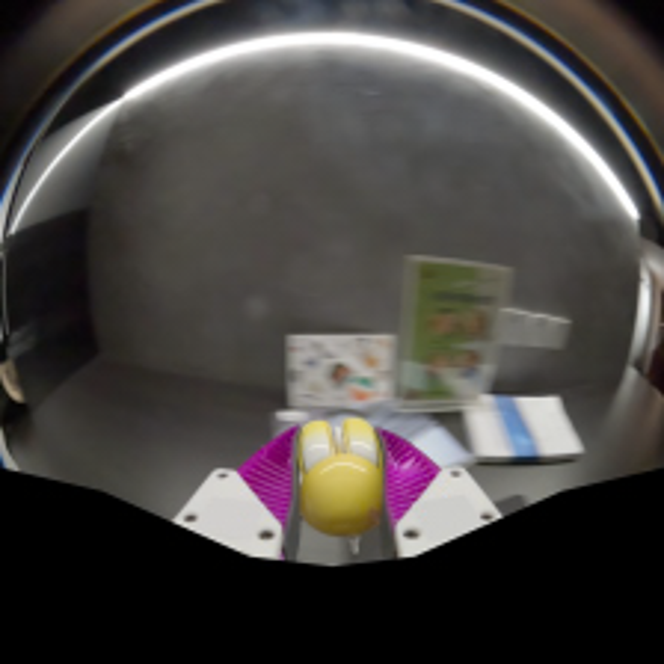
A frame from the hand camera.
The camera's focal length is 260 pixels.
In this picture, how far from the camera is the spot at x=197, y=309? No need to be exact. Write numbers in words.

fifty-four centimetres

Guess how far the spot at x=318, y=238 is from the lens. No need to be exact. Write numbers in words.

forty-nine centimetres

Looking at this photo, what's the depth of the spot at x=179, y=149? No need to be exact. Write numbers in words.

forty-two centimetres

Looking at this photo, what's the depth of the spot at x=363, y=416? No need to be exact. Write numbers in words.

forty-nine centimetres

how far away is the spot at x=526, y=250 from the camera in this shot
No need to be exact. Write numbers in words.

forty-seven centimetres

